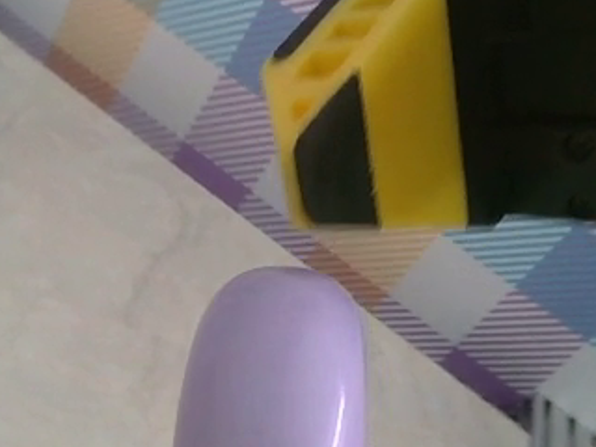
Prompt: What is the distance between the case near <270, 433> and point <317, 185>, measured point to point, in centimeters? Answer in JSON.
Response: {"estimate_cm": 5.7}

Prompt: Depth comparison between point <332, 49> and point <205, 43>: which is farther? Answer in JSON.
Response: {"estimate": "point <205, 43>"}

Prompt: how far away is point <278, 369> from the camera in this shot
In centimeters, please. Answer in JSON.
Response: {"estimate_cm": 7.2}

Prompt: What is the distance between the camera and the case near <270, 433>, in centimeters? Answer in JSON.
Response: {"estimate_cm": 6.8}

Prompt: Point <468, 28> nearer to the lens than point <319, 224>? Answer in JSON.
Response: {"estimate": false}

Prompt: Estimate how far from the lens point <136, 192> is. In centimeters, please. Answer in JSON.
Response: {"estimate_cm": 62.4}

